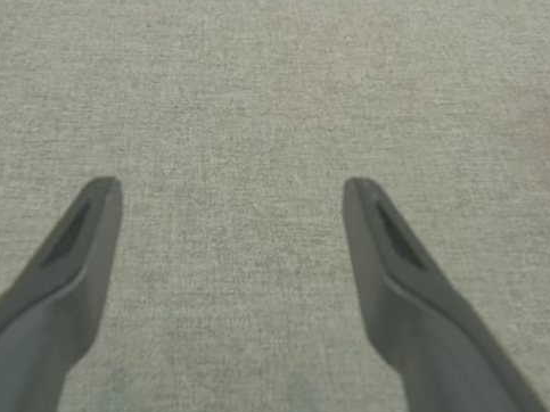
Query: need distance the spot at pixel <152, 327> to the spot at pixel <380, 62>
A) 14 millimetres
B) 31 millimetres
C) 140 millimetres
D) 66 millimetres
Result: C) 140 millimetres
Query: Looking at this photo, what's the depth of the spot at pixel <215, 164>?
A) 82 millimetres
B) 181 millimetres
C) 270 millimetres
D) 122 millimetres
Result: B) 181 millimetres
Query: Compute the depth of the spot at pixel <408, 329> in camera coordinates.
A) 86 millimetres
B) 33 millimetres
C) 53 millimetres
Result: A) 86 millimetres
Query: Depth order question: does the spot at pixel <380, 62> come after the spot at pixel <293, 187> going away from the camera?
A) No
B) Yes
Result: B) Yes
